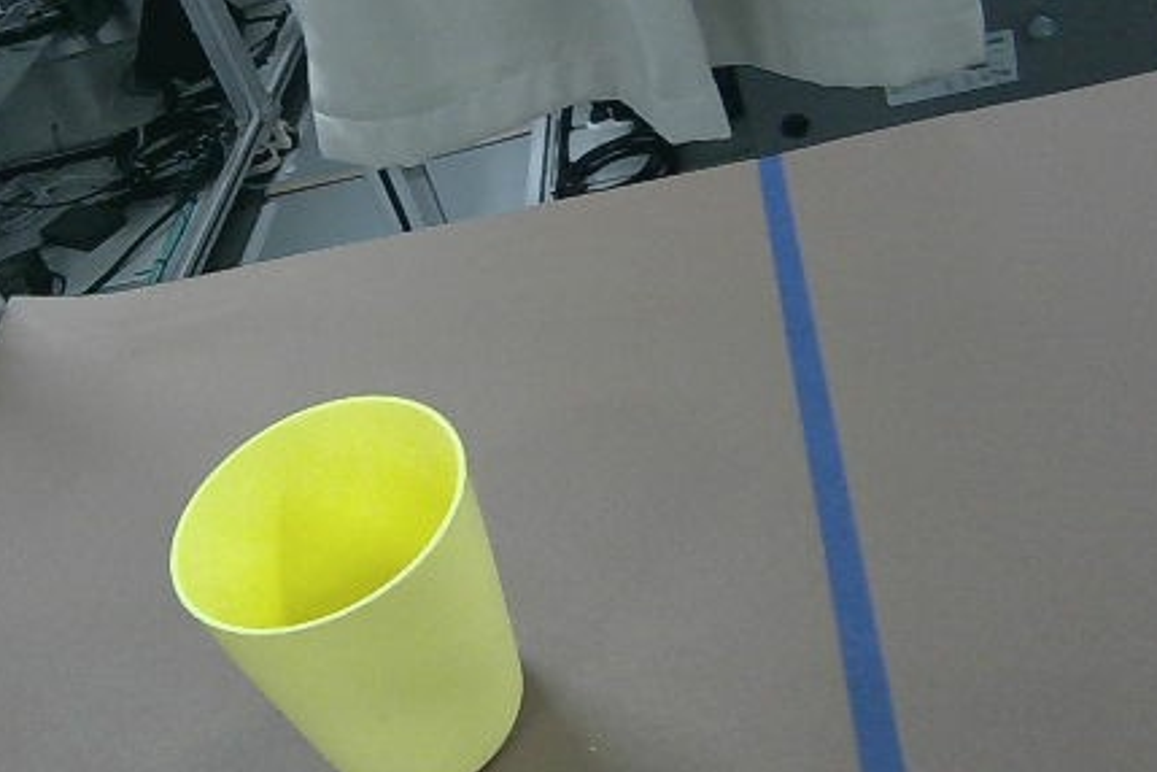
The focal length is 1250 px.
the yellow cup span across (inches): 2.6
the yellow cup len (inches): 4.0
